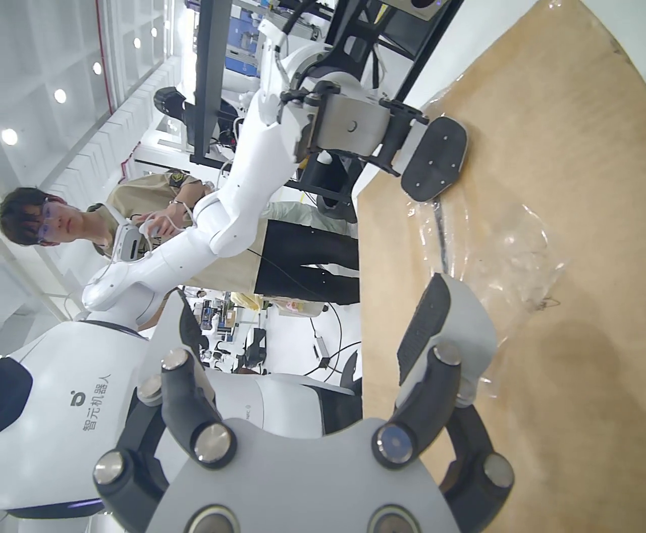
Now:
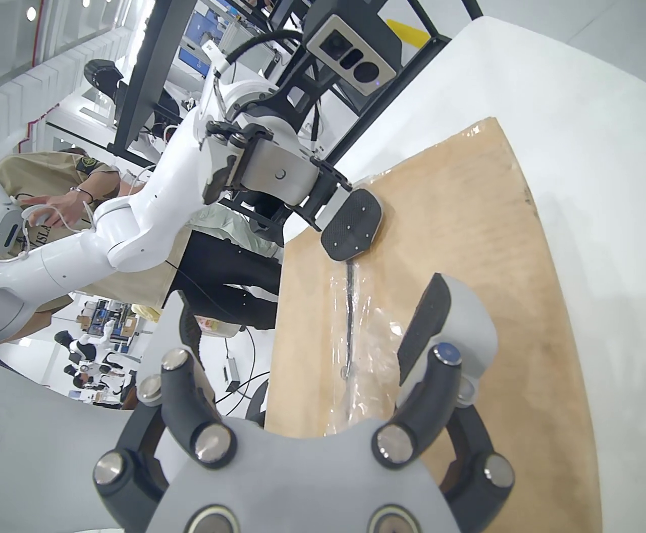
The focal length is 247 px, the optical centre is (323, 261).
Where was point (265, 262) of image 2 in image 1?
[339, 238]
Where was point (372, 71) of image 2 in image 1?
out of view
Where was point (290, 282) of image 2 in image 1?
[371, 233]
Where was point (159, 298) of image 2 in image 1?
[251, 284]
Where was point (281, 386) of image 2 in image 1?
[374, 325]
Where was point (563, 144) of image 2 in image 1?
out of view
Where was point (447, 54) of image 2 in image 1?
out of view
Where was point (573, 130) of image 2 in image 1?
out of view
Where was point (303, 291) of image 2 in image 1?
[382, 235]
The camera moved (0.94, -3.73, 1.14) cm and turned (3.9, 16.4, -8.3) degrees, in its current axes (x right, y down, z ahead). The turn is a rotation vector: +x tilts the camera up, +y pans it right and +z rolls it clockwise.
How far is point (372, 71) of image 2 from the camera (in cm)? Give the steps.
In image 1: out of view, so can't triangulate
Depth ≈ 15.9 cm
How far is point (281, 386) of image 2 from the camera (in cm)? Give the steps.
In image 1: (374, 325)
Lens distortion: small
Without the rotation = (374, 325) rotated by (-3.9, -16.4, 8.3) degrees = (292, 344)
Parallax in y = 344 − 386 = -42 px
Pixels from centre = 344 − 261 = 83 px
Depth = (focal length × move down − pixels from centre × move ahead) ÷ parallax = (247 × (-3.73) − 83 × 1.14) ÷ (-42) = (-921.31 − 94.62) ÷ (-42) = -1015.93 ÷ (-42) = 24.2 cm
